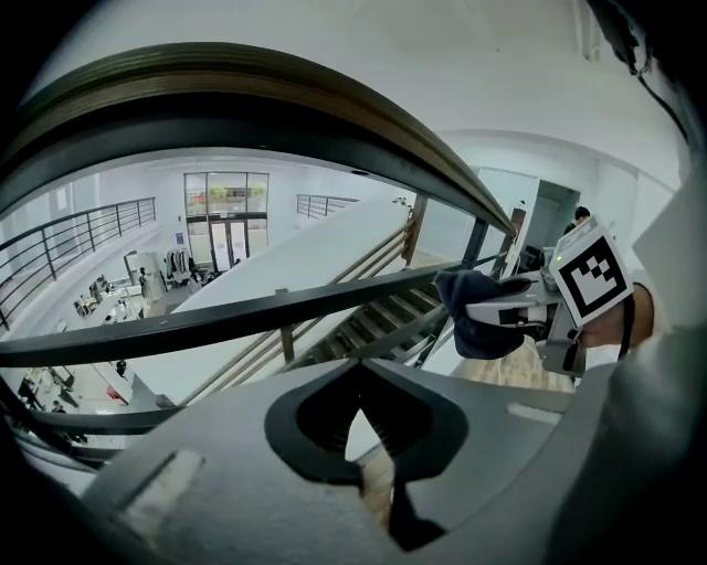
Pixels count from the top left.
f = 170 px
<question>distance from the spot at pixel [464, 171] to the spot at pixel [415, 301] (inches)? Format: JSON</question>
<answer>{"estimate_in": 83.7}</answer>
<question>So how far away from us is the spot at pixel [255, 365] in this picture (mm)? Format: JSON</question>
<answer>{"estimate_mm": 1799}</answer>
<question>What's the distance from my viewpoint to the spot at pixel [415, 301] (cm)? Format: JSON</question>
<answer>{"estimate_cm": 218.8}</answer>
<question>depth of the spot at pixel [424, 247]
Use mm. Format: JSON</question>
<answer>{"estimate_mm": 4324}</answer>
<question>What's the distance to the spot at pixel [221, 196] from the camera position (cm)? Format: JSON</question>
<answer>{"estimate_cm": 508.1}</answer>
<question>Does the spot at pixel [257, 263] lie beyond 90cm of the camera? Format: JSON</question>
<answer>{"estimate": true}</answer>
